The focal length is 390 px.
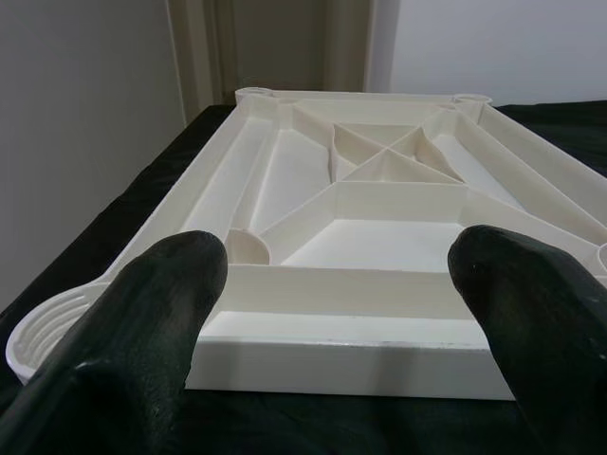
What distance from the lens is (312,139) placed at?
383 millimetres

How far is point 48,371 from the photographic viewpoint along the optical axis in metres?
0.055

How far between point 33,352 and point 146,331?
0.104 metres

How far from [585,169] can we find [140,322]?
281 millimetres

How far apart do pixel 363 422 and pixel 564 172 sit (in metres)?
0.223

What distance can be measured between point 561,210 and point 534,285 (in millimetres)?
198

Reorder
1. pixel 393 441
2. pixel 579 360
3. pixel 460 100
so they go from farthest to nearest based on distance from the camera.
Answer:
pixel 460 100, pixel 393 441, pixel 579 360

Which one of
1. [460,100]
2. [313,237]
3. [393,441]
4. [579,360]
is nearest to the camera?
[579,360]

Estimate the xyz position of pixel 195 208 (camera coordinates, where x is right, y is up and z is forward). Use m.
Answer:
(-0.071, 0.013, 0.247)

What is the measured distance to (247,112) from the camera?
0.395 metres

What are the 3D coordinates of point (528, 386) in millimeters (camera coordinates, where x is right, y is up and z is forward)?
(42, -30, 72)

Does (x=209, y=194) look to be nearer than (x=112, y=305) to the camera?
No

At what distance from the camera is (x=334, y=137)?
13.63 inches

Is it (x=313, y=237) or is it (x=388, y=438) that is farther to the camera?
(x=313, y=237)

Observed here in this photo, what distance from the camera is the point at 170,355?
69 mm

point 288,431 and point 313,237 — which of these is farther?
point 313,237

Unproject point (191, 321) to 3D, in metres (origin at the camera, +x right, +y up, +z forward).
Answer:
(-0.024, -0.019, 0.079)

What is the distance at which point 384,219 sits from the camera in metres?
0.252

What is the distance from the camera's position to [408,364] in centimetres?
14.5

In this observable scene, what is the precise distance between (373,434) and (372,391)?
16 mm

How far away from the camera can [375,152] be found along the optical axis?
30.9 centimetres

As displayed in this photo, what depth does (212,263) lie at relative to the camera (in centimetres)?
9.2

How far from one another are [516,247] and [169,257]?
0.070 metres
